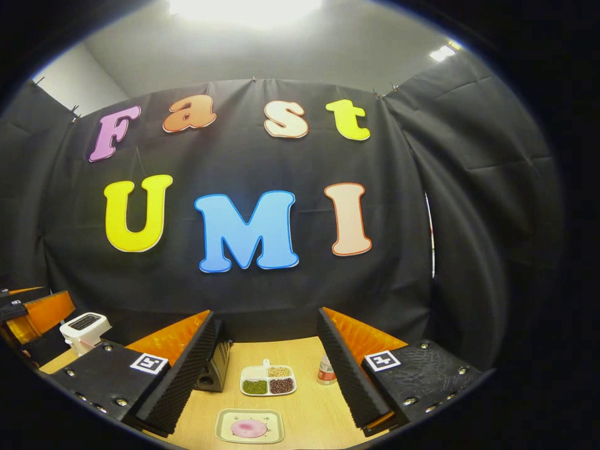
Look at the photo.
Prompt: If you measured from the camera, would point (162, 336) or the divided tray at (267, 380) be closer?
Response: Point (162, 336)

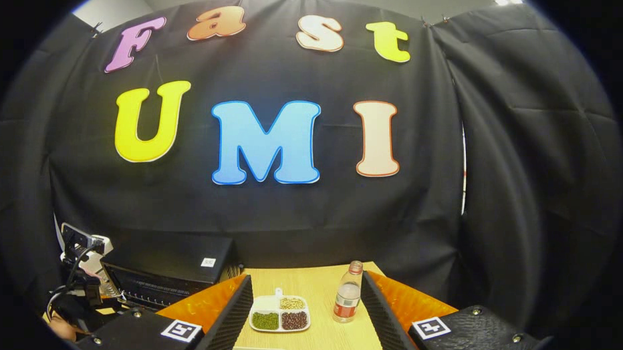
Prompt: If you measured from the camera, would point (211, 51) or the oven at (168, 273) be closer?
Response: The oven at (168, 273)

